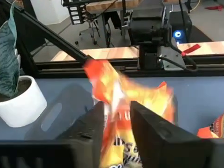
Q: Kindly provide the distance between the white pot seen at (18, 105) and the spot at pixel (187, 72). Use a full sentence.
A: In the real scene, the white pot seen at (18, 105) and the spot at pixel (187, 72) are separated by 38.5 cm, point to point.
Q: From the camera, how far is the white pot seen at (18, 105)? Use a full sentence.
A: The image puts the white pot seen at (18, 105) at a depth of 29.6 cm.
Q: Between the spot at pixel (86, 85) and the spot at pixel (61, 62), how much farther out is the latter? Use a full sentence.
A: The depth of the spot at pixel (61, 62) exceeds that of the spot at pixel (86, 85) by 9.0 cm.
Q: How far from the camera would you say the spot at pixel (187, 72) is? Use a full sentence.
A: From where the picture was taken, the spot at pixel (187, 72) is about 37.5 cm away.
Q: Check: the spot at pixel (26, 66) nearer than 98 cm to camera?
A: Yes.
Q: Say whether the spot at pixel (45, 129) is located less than 10 cm from the camera that shot this.
A: No.
Q: I'd like the distance from the camera to the spot at pixel (27, 111). Use a full sentence.
A: The spot at pixel (27, 111) appears at a camera distance of 31.2 cm.
